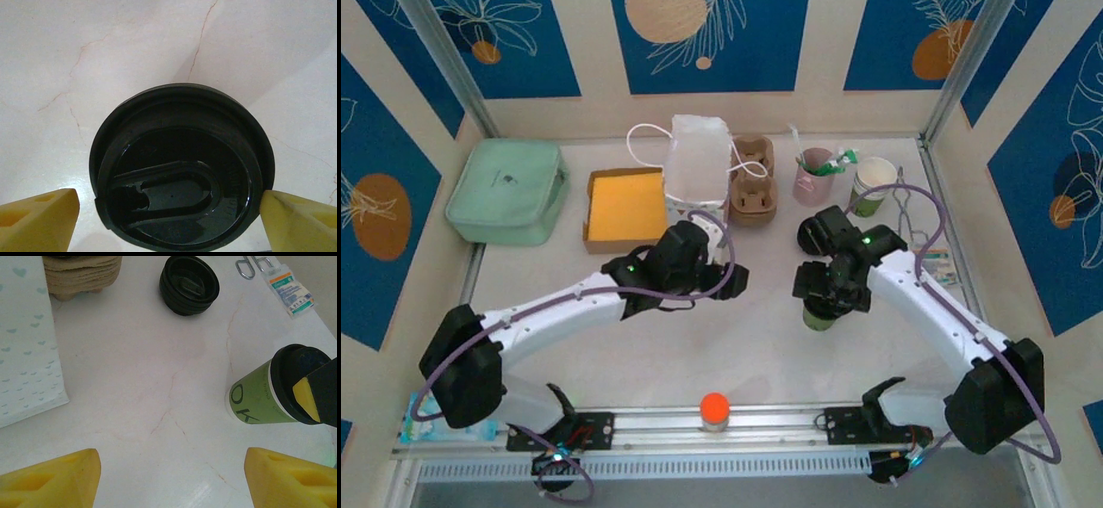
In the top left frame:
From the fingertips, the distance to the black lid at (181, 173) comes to 18 millimetres.
